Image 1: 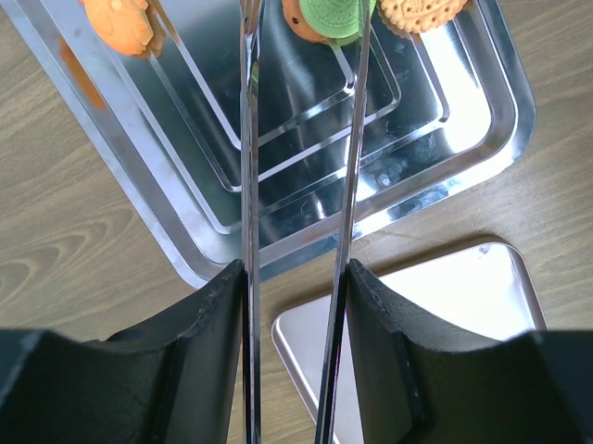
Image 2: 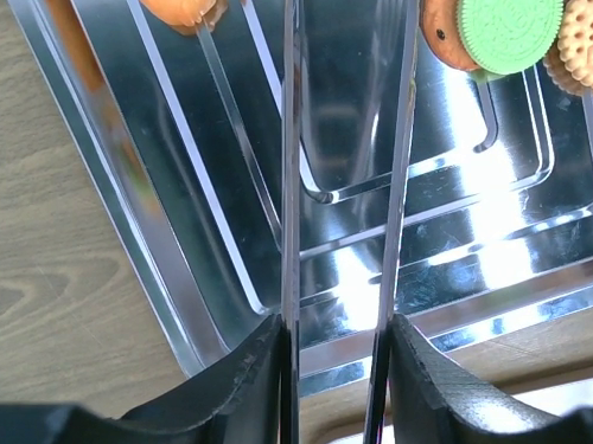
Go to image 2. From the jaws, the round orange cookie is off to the left as seen in the photo.
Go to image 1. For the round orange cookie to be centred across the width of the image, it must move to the right.
